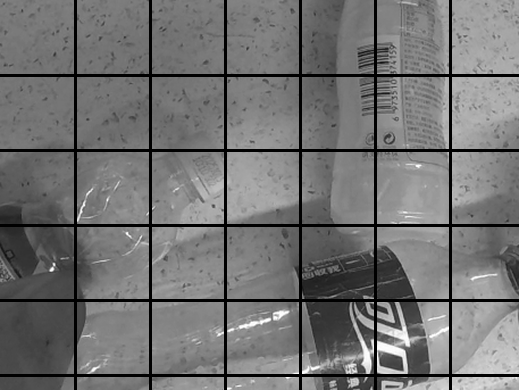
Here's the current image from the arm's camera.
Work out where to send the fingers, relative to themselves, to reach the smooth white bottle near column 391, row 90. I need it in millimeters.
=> Right 40 mm, up 0 mm, forward 121 mm.
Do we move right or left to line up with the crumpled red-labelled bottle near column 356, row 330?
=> Right.
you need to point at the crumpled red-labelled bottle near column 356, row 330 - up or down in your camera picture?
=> Down.
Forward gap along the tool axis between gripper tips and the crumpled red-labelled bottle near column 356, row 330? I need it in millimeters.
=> 53 mm.
